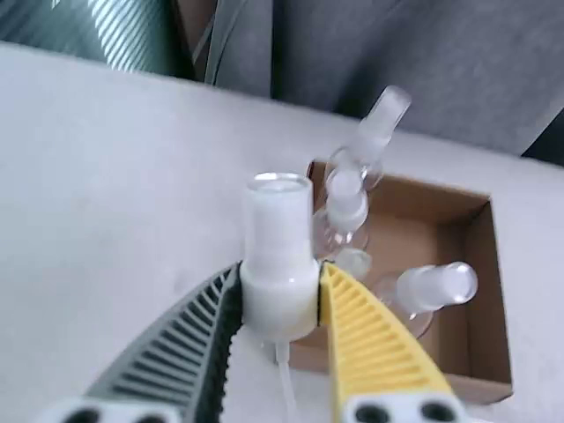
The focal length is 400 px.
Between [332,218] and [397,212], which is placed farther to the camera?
[397,212]

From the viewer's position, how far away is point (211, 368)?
0.088m

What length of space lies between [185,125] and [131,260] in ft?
0.496

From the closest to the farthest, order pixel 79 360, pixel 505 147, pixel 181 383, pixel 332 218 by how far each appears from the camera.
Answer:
pixel 181 383 < pixel 332 218 < pixel 79 360 < pixel 505 147

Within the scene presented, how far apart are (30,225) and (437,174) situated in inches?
14.71

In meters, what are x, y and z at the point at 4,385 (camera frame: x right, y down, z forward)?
(-0.187, 0.116, 0.265)

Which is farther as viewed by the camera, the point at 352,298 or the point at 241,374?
the point at 241,374

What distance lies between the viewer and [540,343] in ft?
1.067

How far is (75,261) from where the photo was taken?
316 mm

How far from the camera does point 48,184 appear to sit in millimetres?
349

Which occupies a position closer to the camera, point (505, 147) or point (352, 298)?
point (352, 298)

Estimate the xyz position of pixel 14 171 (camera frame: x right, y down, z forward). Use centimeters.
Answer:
(-23.7, -3.7, 35.2)

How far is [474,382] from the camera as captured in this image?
24.8 centimetres

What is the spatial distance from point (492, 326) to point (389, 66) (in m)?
0.254

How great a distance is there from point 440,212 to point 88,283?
0.294m

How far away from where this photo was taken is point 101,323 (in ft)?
0.964

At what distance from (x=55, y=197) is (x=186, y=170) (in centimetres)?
11.2

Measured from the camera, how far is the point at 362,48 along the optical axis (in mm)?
398

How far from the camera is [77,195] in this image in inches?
13.65

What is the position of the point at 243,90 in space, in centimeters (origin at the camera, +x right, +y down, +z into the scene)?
(-4.5, -14.1, 45.6)

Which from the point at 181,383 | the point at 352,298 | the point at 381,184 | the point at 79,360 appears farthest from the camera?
the point at 381,184

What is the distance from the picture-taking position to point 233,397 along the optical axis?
0.911 ft

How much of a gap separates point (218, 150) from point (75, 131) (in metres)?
0.136
